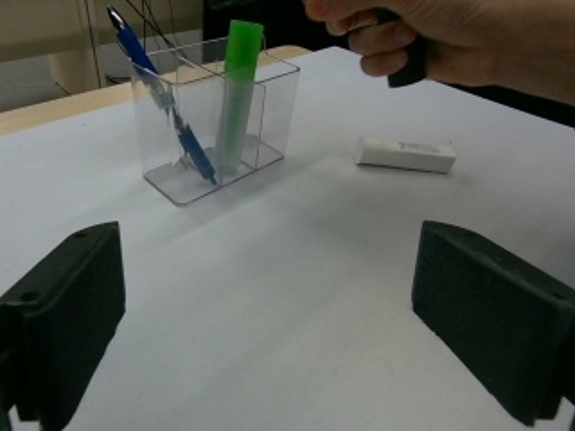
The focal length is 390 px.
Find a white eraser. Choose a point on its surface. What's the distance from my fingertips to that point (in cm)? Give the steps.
Where the fingertips would meet: at (272, 241), depth ~ 11.4 cm
White eraser: at (406, 153), depth ~ 35.8 cm
Ahead = object depth - fingertip depth = 35.8 - 11.4 = 24.4 cm
Right of the fingertips ~ 14.5 cm
Down from the fingertips ~ -6.5 cm
Distance = sqrt(ahead**2 + right**2 + down**2) = sqrt(24.4**2 + 14.5**2 + (-6.5)**2) = 29.1 cm
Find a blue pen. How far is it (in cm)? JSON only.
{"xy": [164, 99], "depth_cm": 26.2}
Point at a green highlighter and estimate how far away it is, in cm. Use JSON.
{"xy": [239, 90], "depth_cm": 28.4}
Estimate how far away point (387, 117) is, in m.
0.46
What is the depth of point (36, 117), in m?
0.46
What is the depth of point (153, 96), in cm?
27.0
